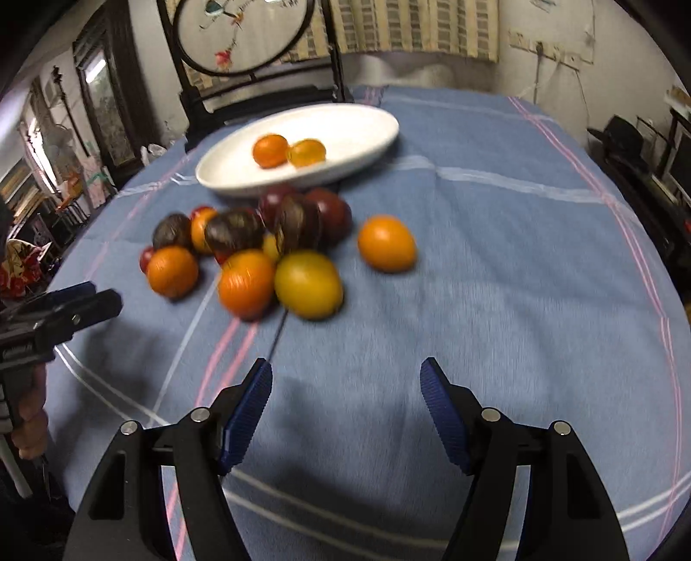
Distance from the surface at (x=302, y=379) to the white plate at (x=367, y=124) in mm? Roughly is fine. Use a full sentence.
Taking depth into account, the white plate at (x=367, y=124) and the surface at (x=302, y=379) are 329 mm apart.
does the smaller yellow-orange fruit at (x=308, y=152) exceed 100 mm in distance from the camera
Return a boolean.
true
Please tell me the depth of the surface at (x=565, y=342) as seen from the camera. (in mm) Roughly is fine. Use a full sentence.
The camera is separated from the surface at (x=565, y=342) by 120 mm.
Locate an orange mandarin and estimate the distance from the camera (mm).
(x=270, y=150), 260 mm
